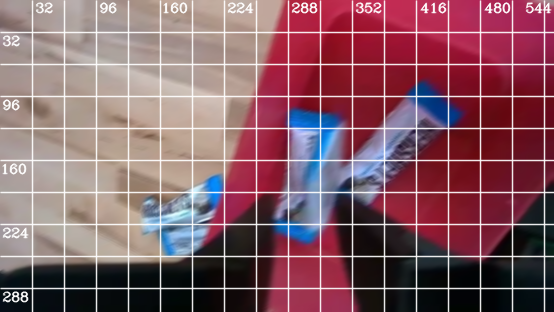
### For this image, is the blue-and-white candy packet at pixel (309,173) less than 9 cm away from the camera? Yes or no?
no

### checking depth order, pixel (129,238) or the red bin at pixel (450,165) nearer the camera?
the red bin at pixel (450,165)

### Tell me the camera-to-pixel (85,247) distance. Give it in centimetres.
31 cm

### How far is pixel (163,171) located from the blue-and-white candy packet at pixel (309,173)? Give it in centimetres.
15 cm

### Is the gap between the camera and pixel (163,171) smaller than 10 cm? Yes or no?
no

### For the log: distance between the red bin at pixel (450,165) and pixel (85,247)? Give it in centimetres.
36 cm

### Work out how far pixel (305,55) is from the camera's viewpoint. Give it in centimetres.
17 cm

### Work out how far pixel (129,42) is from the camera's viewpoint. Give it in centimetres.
22 cm

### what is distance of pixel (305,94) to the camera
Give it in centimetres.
19 cm

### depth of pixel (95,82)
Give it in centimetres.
24 cm

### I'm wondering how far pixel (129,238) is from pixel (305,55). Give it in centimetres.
25 cm

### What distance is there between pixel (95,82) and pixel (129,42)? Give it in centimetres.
5 cm

